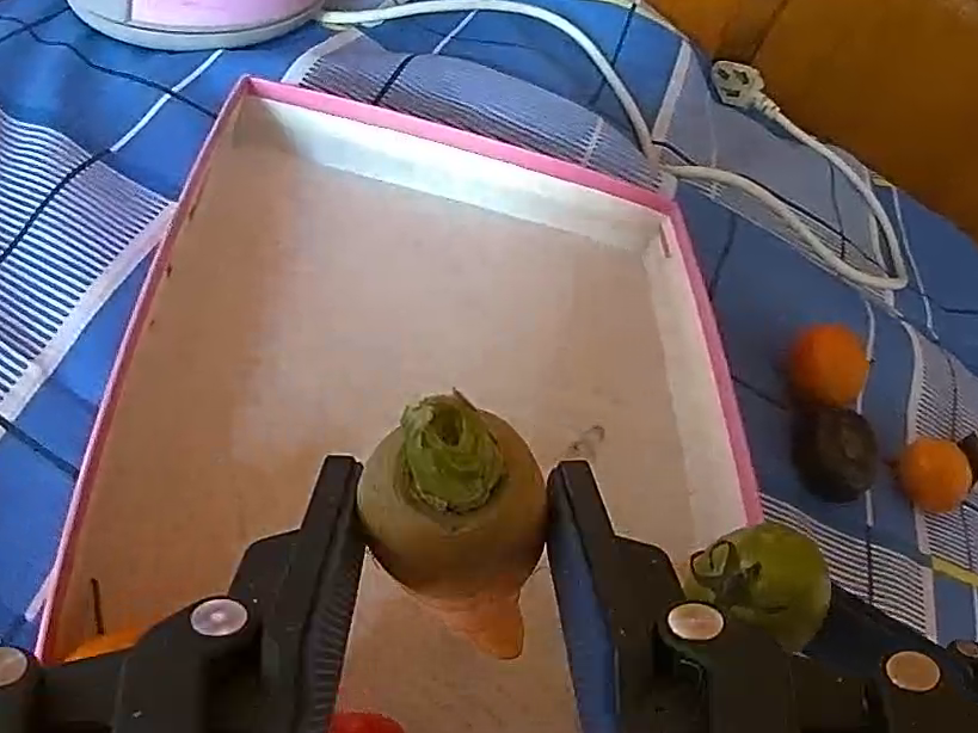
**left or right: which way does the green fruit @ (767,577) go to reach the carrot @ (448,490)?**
left

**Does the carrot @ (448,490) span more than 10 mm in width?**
yes

